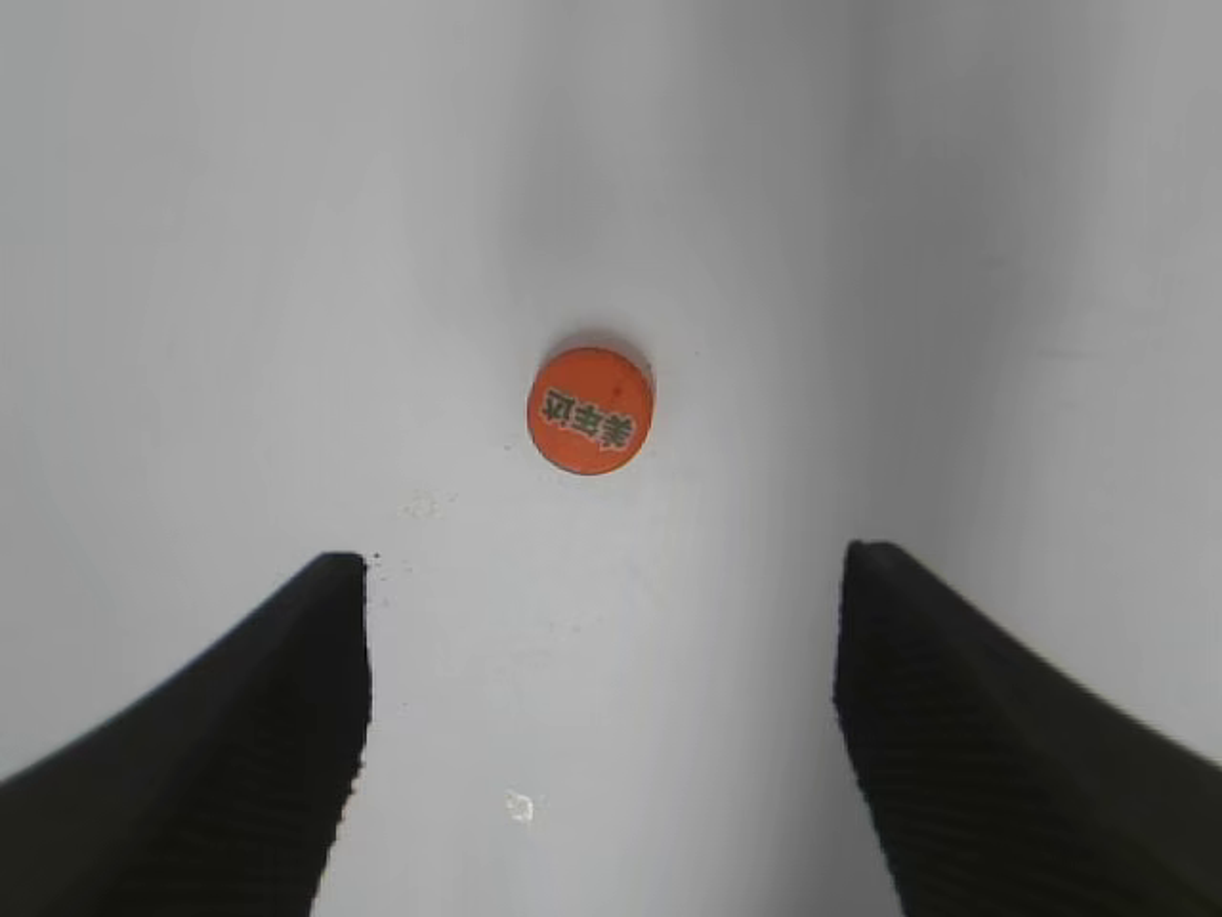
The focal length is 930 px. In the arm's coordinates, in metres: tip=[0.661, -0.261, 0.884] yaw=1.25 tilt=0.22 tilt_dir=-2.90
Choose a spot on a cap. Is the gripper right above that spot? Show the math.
Cap: at (594, 405)
Spot straight below the gripper: (647, 436)
Error right in the picture ≈ -0.012 m
Error up in the picture ≈ 0.007 m
Picture right, in the arm's axes = (cos(yaw), sin(yaw)) = (cos(1.25), sin(1.25)) = (0.315, 0.949)
Picture up, in the arm's axes = (-sin(yaw), cos(yaw)) = (-0.949, 0.315)
Move = error right * picture right + error up * picture up = -0.012 * (0.315, 0.949) + 0.007 * (-0.949, 0.315) = (-0.010, -0.009) m
Target = tip + move = (0.661, -0.261) + (-0.010, -0.009) = (0.651, -0.270) m
Distance to move = sqrt((-0.010)^2 + (-0.009)^2) = 0.013 m
Lined up (within 0.02 m)? 0.013 < 0.02, so yes
